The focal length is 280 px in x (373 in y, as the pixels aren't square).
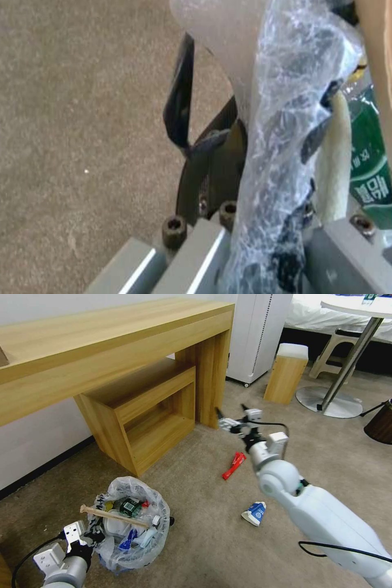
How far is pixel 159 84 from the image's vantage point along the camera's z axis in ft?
1.67

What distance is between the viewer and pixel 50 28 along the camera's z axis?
50.9cm

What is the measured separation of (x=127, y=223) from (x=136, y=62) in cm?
22.4

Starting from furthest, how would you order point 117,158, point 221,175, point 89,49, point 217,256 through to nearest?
point 89,49, point 117,158, point 221,175, point 217,256

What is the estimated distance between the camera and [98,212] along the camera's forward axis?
0.40 m

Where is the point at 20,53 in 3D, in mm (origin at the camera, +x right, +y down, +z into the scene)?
(-284, -114, 479)

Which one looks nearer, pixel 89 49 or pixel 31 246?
pixel 31 246

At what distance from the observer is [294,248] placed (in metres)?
0.09

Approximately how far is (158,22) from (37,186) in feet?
1.02

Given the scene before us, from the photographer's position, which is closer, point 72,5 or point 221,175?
point 221,175

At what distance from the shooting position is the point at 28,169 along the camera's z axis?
409 mm

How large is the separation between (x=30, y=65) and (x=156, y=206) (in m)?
0.27

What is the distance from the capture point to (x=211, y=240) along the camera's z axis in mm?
89

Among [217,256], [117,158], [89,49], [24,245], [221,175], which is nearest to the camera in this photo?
[217,256]

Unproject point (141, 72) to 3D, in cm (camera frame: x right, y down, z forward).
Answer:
(-9.5, -9.9, 51.1)

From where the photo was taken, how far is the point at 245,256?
9.0 cm

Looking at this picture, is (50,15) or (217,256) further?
(50,15)

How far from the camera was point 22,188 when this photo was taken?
1.307ft

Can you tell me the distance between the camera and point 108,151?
440 mm

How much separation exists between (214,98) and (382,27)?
1.472ft

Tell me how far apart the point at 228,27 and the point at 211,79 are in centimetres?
43.0

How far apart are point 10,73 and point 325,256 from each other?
0.51 m

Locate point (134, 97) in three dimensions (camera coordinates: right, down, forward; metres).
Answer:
(-0.102, -0.063, 0.487)
